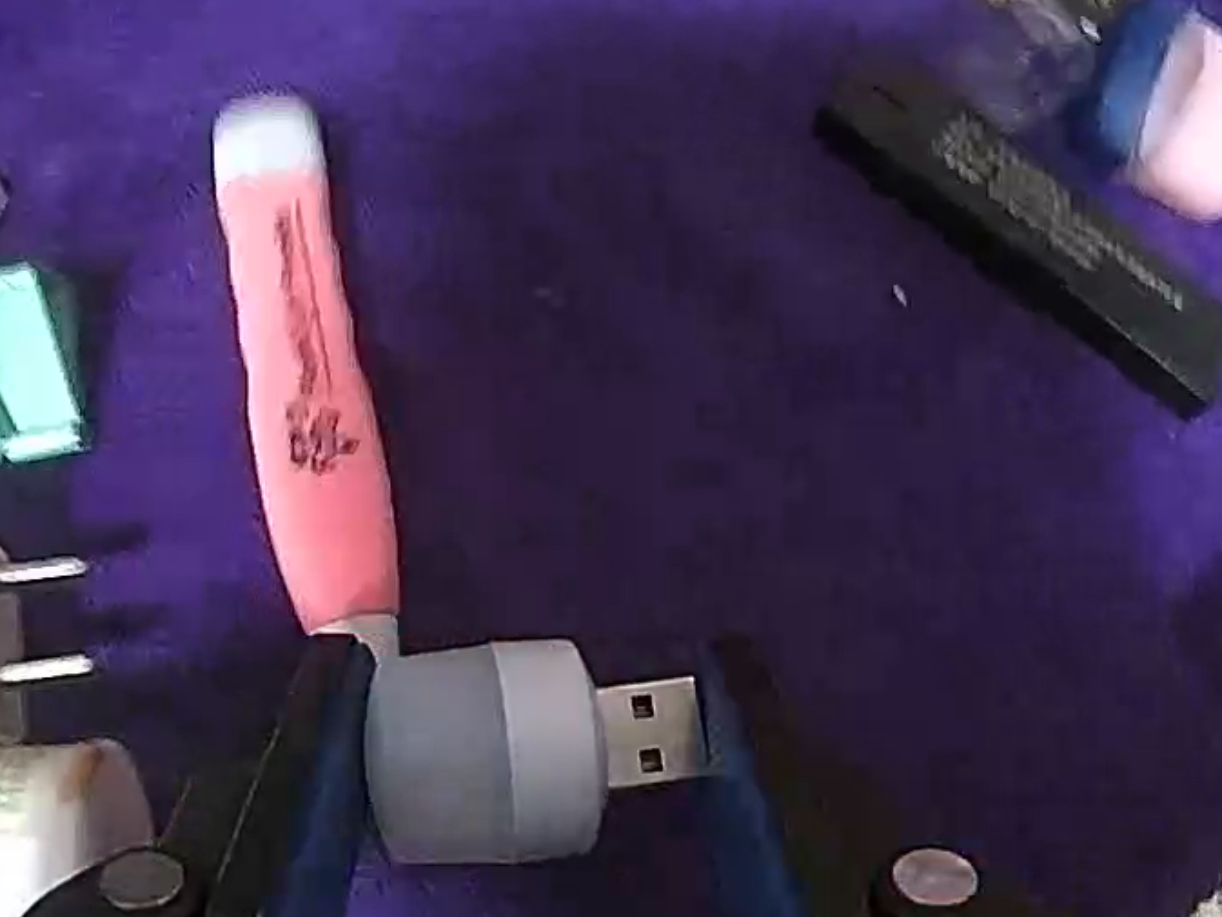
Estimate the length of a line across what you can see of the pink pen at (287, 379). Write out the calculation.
Actual size ~ 1.5 cm
Edges: (248, 386), (359, 367)
Size in pixels = sqrt((359 - 248)**2 + (386 - 367)**2) = 113 px
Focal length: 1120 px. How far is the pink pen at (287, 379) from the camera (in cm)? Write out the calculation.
Depth = focal length * actual size / size in pixels = 1120 * 1.5 / 113 = 14.9 cm
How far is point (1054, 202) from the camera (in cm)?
16.2
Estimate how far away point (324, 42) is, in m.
0.18
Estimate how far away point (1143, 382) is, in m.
0.16
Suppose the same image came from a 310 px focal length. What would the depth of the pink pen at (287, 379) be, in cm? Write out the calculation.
Depth = focal length * actual size / size in pixels = 310 * 1.5 / 113 = 4.1 cm
